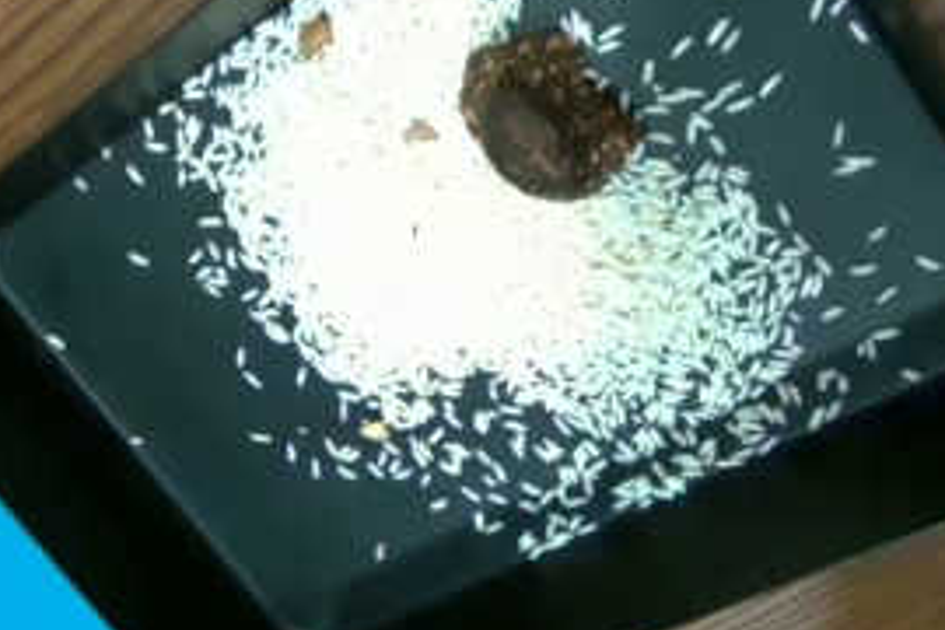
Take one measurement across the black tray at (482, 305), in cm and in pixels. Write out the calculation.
Actual span: about 26.9 cm
Endpoints: (64, 573), (913, 30)
Span in the image = sqrt((913 - 64)^2 + (573 - 30)^2) = 1008 px
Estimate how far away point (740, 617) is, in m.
0.322
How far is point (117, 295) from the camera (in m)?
0.333
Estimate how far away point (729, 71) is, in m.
0.262
